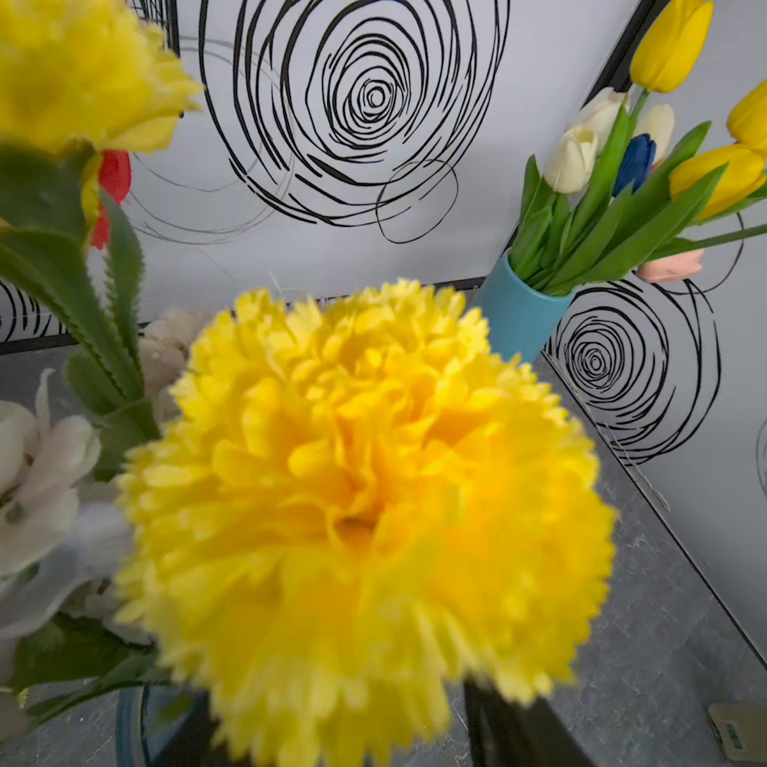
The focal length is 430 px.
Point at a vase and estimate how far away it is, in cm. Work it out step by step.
Location: (520, 312)
Endpoints: (480, 288), (549, 334)
Span in pixels = √((549 - 480)² + (334 - 288)²) = 83 px
Actual span ≈ 7.4 cm
Distance from the camera = focal length × actual span / span in pixels = 430 × 7.4 / 83 = 38.3 cm
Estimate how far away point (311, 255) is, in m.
0.573
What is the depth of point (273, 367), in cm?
6.2
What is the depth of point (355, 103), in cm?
45.0
